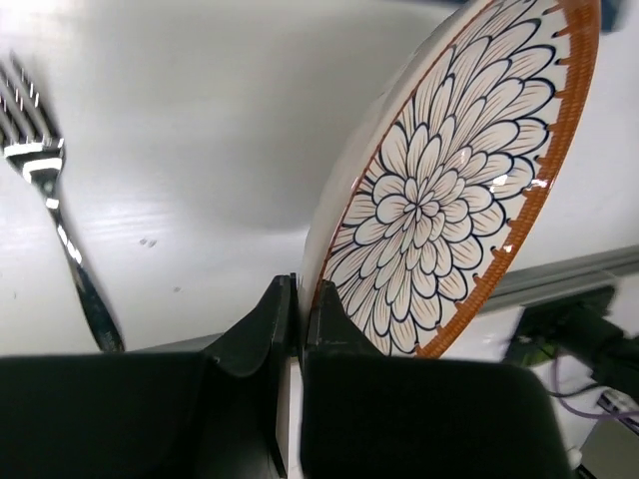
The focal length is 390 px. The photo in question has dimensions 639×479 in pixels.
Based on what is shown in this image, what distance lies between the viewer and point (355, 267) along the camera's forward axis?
185 mm

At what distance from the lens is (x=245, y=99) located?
9.15 inches

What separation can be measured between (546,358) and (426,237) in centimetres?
43.0

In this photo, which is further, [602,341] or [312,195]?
[602,341]

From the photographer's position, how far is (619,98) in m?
0.381

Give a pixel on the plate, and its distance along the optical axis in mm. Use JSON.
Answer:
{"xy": [449, 190], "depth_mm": 212}

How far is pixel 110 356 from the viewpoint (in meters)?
0.035

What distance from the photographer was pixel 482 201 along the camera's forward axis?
226 mm

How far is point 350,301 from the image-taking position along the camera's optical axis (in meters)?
0.192

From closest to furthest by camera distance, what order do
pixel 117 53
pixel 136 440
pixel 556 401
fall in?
pixel 136 440
pixel 117 53
pixel 556 401

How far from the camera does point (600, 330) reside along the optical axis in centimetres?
46.7

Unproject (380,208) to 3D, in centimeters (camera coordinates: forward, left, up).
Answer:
(17.9, -2.8, 1.6)

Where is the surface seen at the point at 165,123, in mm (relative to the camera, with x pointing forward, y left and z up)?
(220, 87, 68)

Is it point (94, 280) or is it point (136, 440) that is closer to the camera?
point (136, 440)

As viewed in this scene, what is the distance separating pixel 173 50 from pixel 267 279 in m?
0.163

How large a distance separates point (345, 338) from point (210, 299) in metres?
0.214

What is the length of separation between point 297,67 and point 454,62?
11.0 centimetres

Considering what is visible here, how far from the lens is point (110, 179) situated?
0.220 m
